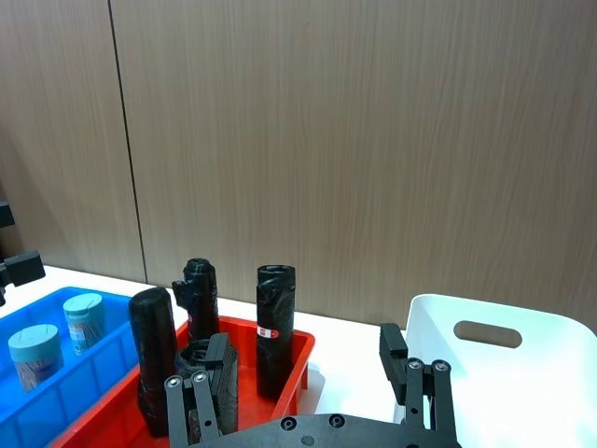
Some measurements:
I need to know which is nearer the camera, the spot at pixel column 345, row 122 or the spot at pixel column 452, row 35.
The spot at pixel column 452, row 35
please estimate depth for the spot at pixel column 235, row 37
About 549 mm
How much distance separates the camera from the spot at pixel column 529, row 140?
About 471 mm
Looking at this photo, what's the depth of the spot at pixel column 248, row 388?
About 466 mm
Measure the spot at pixel column 465, row 399 to the spot at pixel column 235, row 37, straight line.
About 594 mm
